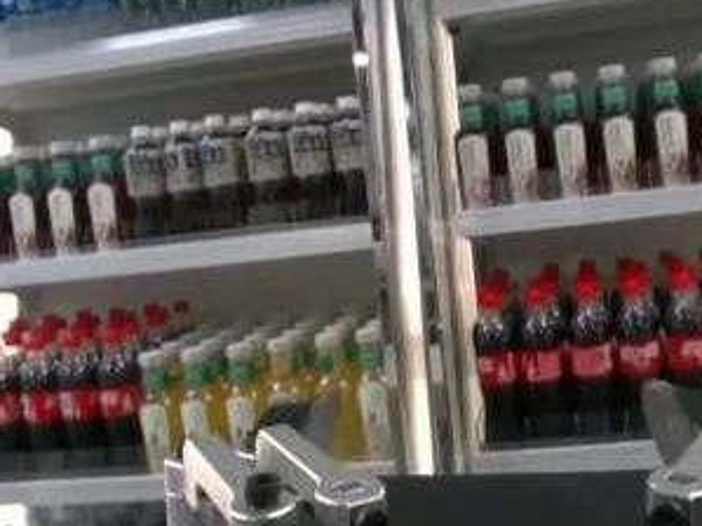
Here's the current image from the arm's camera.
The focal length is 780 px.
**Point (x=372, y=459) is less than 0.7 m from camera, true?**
No.

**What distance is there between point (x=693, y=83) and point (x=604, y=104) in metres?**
0.136

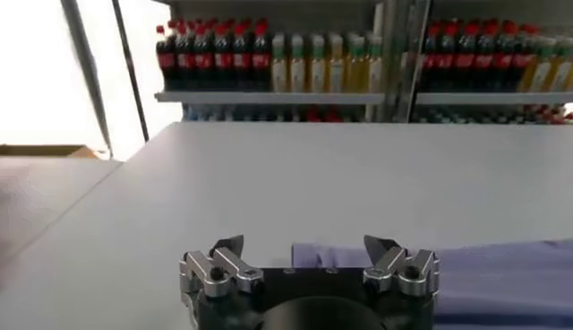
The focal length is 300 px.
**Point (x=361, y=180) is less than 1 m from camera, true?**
Yes.

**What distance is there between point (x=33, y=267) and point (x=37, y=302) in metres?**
0.053

